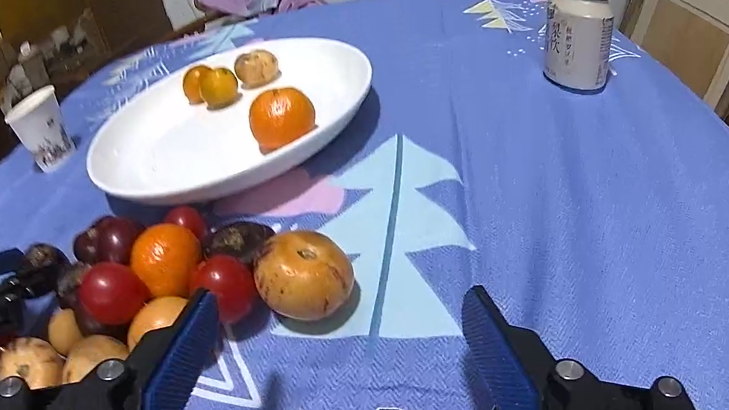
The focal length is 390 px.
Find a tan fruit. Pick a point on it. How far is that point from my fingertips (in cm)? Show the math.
Where the fingertips would meet: at (345, 297), depth: about 12.9 cm
Tan fruit: at (304, 275), depth: about 15.8 cm
Forward = object depth - fingertip depth = 15.8 - 12.9 = 2.9 cm
Right of the fingertips: about -1.7 cm
Down from the fingertips: about -0.2 cm
Straight-line distance = sqrt(forward^2 + right^2 + down^2) = sqrt(2.9^2 + (-1.7)^2 + (-0.2)^2) = 3.4 cm
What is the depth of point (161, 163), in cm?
30.1
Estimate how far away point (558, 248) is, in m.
0.178
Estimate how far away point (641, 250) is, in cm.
16.1
